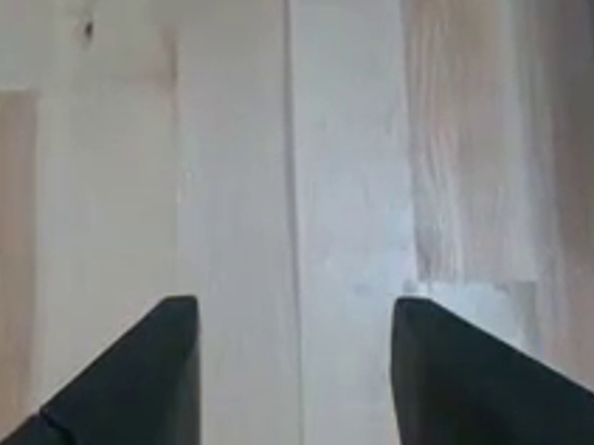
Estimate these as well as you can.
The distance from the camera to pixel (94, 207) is thirteen inches.
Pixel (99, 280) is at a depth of thirteen inches.
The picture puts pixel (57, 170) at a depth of thirteen inches.
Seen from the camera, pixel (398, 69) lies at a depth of fourteen inches.
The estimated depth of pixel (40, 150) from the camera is thirteen inches.
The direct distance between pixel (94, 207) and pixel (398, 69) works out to five inches.
